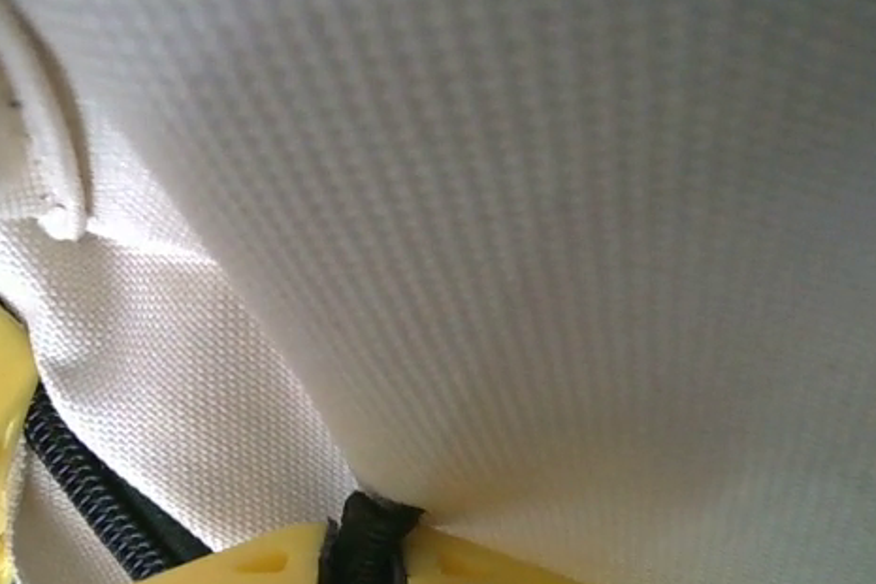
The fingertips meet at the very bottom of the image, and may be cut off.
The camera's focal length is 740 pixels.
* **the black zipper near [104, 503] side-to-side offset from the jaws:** 33 millimeters to the left.
